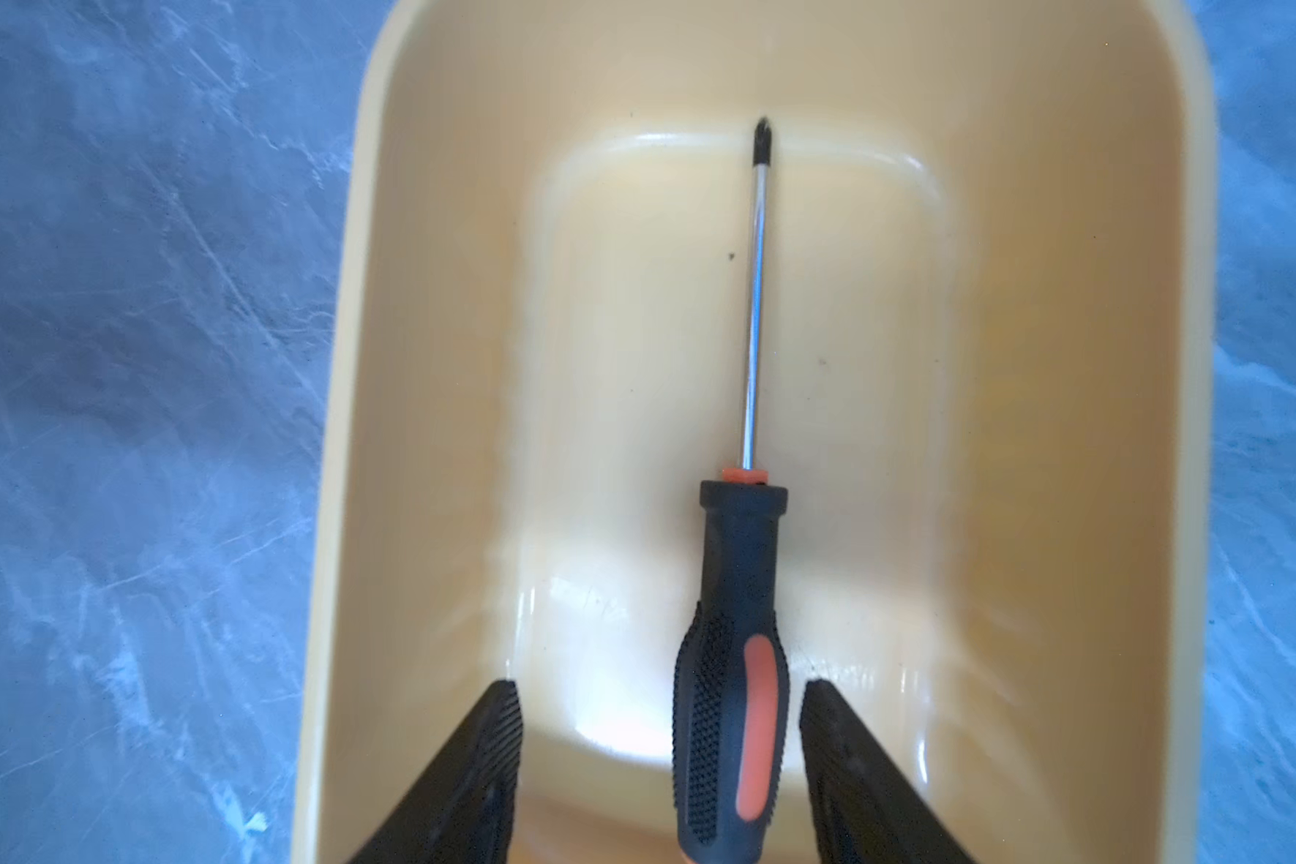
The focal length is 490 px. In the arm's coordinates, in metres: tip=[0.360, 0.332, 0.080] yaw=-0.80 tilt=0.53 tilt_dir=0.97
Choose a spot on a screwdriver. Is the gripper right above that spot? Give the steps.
Screwdriver: at (733, 678)
Where the gripper would land: (685, 629)
Offset right in the image ≈ 0.014 m
Offset up in the image ≈ -0.008 m
Image right, in the arm's axes = (cos(yaw), sin(yaw)) = (cos(-0.80), sin(-0.80)) = (0.697, -0.717)
Image up, in the arm's axes = (-sin(yaw), cos(yaw)) = (0.717, 0.697)
Move = offset right × image right + offset up × image up = 0.014 × (0.697, -0.717) + (-0.008) × (0.717, 0.697) = (0.004, -0.016) m
Target = tip + move = (0.360, 0.332) + (0.004, -0.016) = (0.364, 0.316) m
Length of the move = √(0.004² + (-0.016)²) = 0.016 m
Lined up (within 0.02 m)? 0.016 < 0.02, so yes
